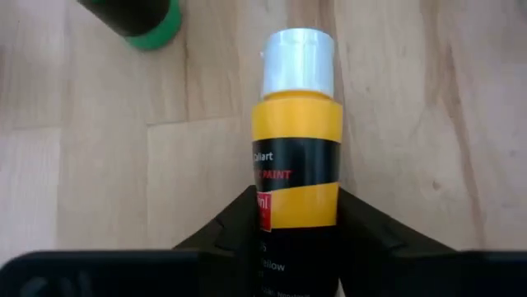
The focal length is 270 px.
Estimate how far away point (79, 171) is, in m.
0.12
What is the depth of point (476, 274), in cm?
3.6
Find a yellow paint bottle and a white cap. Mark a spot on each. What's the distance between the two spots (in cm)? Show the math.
Yellow paint bottle: at (297, 115), depth ≈ 8.0 cm
White cap: at (300, 48), depth ≈ 8.2 cm
Difference in the image plane ≈ 2.1 cm
Depth difference = 8.2 - 8.0 = 0.2 cm
Straight-line distance = √(difference in the image plane² + depth difference²) = √(2.1² + 0.2²) = 2.1 cm
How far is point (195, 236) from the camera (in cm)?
6.5
